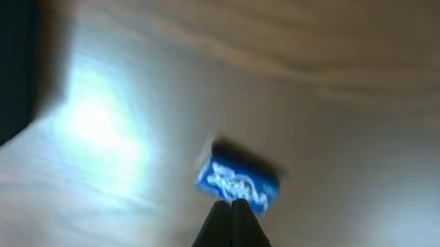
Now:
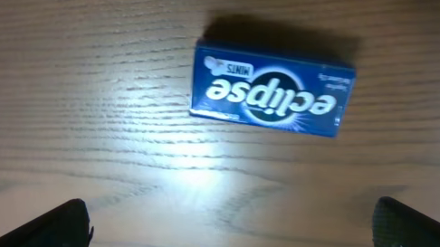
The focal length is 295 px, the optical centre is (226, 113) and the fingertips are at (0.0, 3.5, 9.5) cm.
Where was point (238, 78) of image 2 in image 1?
[225, 175]
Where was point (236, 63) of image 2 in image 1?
[227, 168]
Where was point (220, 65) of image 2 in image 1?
[219, 167]
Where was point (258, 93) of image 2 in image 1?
[232, 184]
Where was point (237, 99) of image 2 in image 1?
[221, 184]
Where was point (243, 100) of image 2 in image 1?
[224, 186]
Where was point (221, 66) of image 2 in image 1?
[219, 168]
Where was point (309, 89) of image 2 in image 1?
[256, 189]
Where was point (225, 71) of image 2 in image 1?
[221, 170]
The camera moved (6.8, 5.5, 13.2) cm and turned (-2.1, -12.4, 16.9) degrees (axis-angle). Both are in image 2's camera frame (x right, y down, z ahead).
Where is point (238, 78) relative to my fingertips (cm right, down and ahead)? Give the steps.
Match in image 1: (225, 175)
Lens distortion: small
Without the rotation = (225, 175) rotated by (2.1, 12.4, -16.9) degrees = (306, 154)
Parallax in y = 154 - 78 = 76 px
Pixels from centre = 154 - 113 = 41 px
Depth = (focal length · move down - pixels from centre · move ahead) / parallax = (295 · 5.5 - 41 · 13.2) / 76 = (1622.5 - 541.2) / 76 = 1081.3 / 76 = 14.2 cm
Right of the camera = (x - centre x) · depth / focal length = (238 - 226) · 14.2 / 295 = 0.6 cm
Down from the camera = (y - centre y) · depth / focal length = (78 - 113) · 14.2 / 295 = -1.7 cm
Offset = (right, down, depth) - fingertips = (0.6, -1.7, 14.2) - (0.0, 3.5, 9.5) = (0.6, -5.2, 4.7) cm
If I closed now, would that point be between the fingertips? no
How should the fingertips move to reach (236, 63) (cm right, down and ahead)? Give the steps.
Match in image 1: (227, 168)
Lens distortion: small
Without the rotation = (227, 168) rotated by (2.1, 12.4, -16.9) degrees = (306, 146)
Parallax in y = 146 - 63 = 83 px
Pixels from centre = 146 - 113 = 33 px
Depth = (focal length · move down - pixels from centre · move ahead) / parallax = (295 · 5.5 - 33 · 13.2) / 83 = (1622.5 - 435.6) / 83 = 1186.9 / 83 = 14.3 cm
Right of the camera = (x - centre x) · depth / focal length = (236 - 226) · 14.3 / 295 = 0.5 cm
Down from the camera = (y - centre y) · depth / focal length = (63 - 113) · 14.3 / 295 = -2.4 cm
Offset = (right, down, depth) - fingertips = (0.5, -2.4, 14.3) - (0.0, 3.5, 9.5) = (0.5, -5.9, 4.8) cm
If I closed now, would that point be between the fingertips? no
